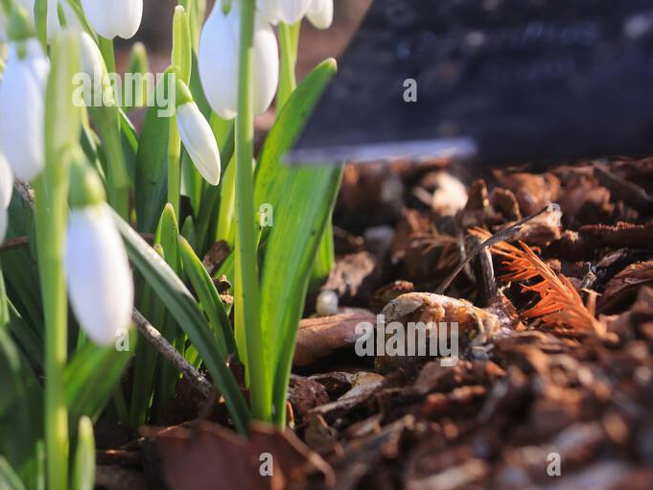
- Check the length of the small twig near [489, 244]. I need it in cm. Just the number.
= 2.8
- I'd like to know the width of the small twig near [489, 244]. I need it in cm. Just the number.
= 0.2
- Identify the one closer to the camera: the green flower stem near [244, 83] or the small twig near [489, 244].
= green flower stem
